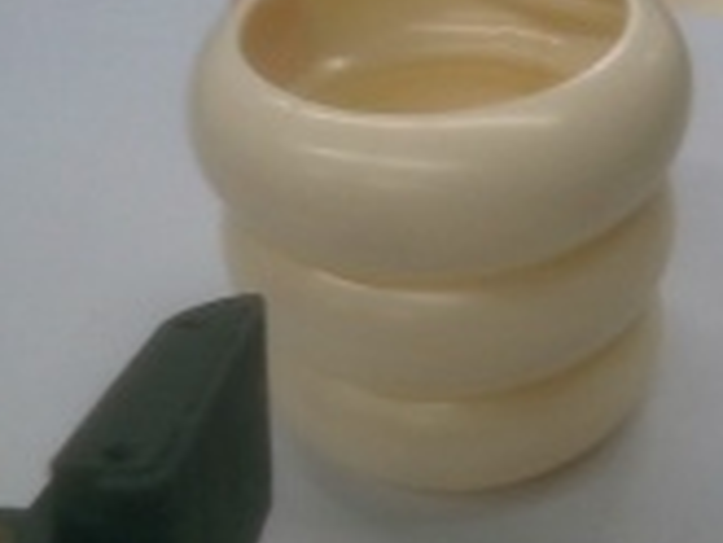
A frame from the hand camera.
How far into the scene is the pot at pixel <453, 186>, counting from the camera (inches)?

approximately 6.6 inches

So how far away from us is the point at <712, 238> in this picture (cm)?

approximately 28.3 centimetres

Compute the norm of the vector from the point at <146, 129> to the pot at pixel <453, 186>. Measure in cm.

approximately 22.3 centimetres

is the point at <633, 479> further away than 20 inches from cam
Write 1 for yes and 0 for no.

0

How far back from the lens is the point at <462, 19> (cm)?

approximately 23.0 centimetres

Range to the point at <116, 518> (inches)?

approximately 2.8 inches

